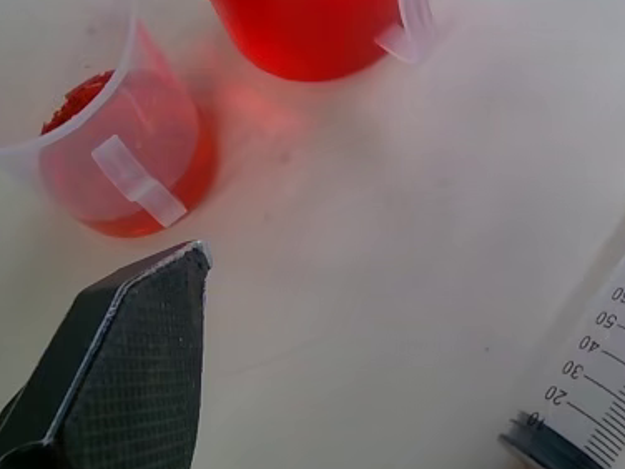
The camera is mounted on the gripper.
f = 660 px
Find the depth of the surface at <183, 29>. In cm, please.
27.1 centimeters from the camera.
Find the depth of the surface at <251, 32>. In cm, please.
25.5 centimeters from the camera.
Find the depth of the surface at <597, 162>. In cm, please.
23.0 centimeters from the camera.
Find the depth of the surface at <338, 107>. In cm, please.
25.5 centimeters from the camera.
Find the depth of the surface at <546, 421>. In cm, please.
20.2 centimeters from the camera.
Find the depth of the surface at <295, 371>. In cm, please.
22.4 centimeters from the camera.
